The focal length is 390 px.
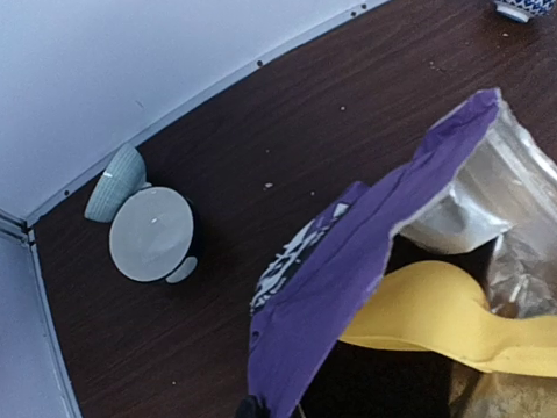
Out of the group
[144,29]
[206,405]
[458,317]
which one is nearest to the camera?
[458,317]

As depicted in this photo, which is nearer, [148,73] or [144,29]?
[144,29]

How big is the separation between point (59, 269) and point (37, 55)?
0.30m

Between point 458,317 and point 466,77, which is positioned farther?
point 466,77

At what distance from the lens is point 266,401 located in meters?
0.09

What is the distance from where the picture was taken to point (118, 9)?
402 mm

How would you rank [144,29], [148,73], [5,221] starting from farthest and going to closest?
[5,221] → [148,73] → [144,29]

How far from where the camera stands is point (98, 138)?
0.54 m

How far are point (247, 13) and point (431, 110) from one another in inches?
11.06

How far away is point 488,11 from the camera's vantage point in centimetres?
49.5

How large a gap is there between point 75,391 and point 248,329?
0.26 m

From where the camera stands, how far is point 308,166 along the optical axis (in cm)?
46.7

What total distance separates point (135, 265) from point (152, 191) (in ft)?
0.29

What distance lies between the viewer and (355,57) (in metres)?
0.52

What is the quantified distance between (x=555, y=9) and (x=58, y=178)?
84.9 centimetres

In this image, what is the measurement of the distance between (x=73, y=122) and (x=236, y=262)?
1.020 feet

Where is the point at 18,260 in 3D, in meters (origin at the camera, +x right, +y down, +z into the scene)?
(-0.424, 0.084, 0.538)

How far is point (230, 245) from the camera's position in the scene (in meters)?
0.45

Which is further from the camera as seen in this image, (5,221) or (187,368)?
(5,221)

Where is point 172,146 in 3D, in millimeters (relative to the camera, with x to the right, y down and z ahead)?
(-149, -88, 534)

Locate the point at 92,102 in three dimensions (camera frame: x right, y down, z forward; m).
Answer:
(-0.258, -0.149, 0.489)

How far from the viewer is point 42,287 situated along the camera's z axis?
1.653 ft

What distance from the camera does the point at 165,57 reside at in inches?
19.43
